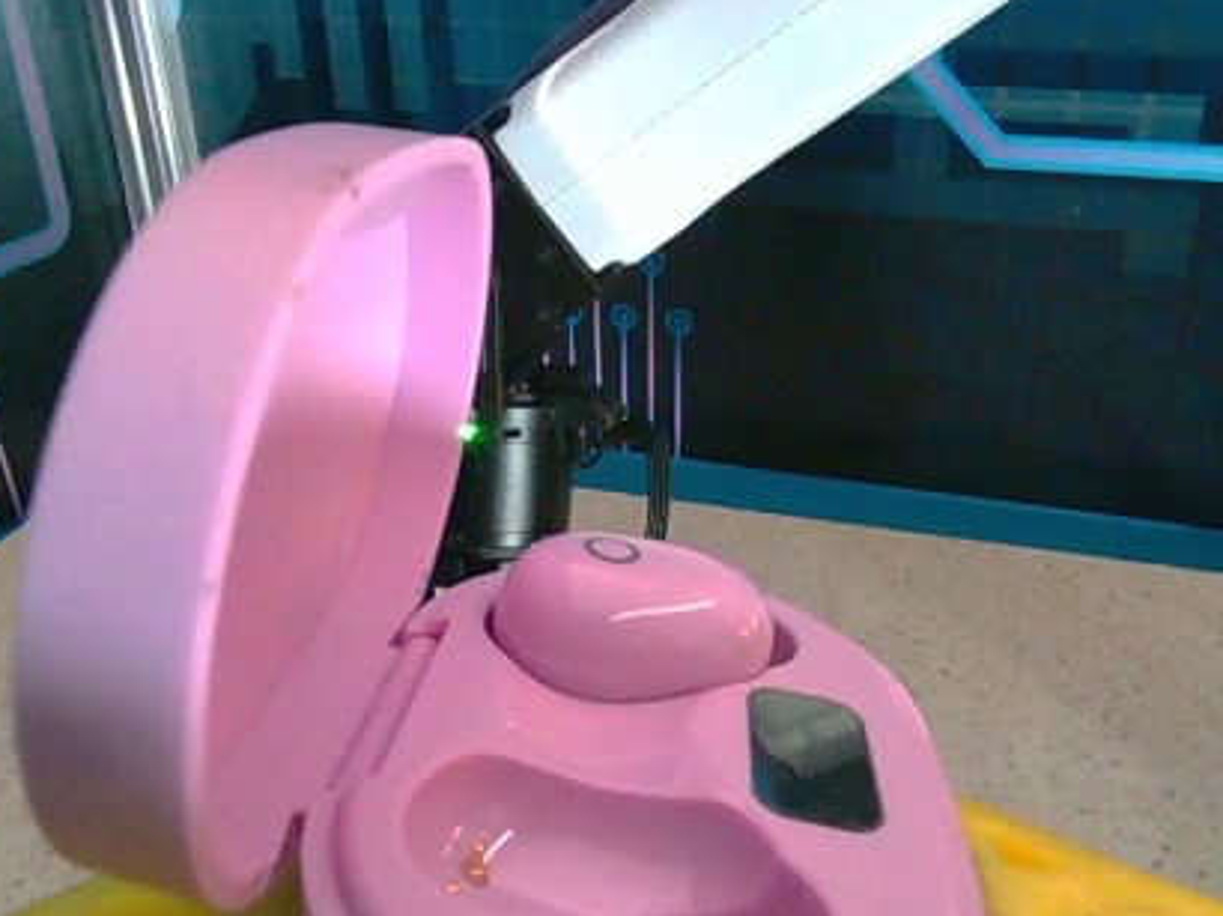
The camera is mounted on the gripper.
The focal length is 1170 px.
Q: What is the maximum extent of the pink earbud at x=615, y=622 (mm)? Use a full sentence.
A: Based on the photo, the length of the pink earbud at x=615, y=622 is estimated at 22 mm.
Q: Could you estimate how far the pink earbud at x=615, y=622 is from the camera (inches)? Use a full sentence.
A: The pink earbud at x=615, y=622 appears at a camera distance of 3.4 in.
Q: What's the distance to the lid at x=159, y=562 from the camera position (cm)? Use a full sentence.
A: From the viewpoint of this photo, the lid at x=159, y=562 is 5.7 cm away.
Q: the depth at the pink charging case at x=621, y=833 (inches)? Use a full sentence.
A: The camera is separated from the pink charging case at x=621, y=833 by 2.9 in.
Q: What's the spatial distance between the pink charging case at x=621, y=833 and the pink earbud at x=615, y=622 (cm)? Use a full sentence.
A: The 3D distance between the pink charging case at x=621, y=833 and the pink earbud at x=615, y=622 comes to 1.8 cm.
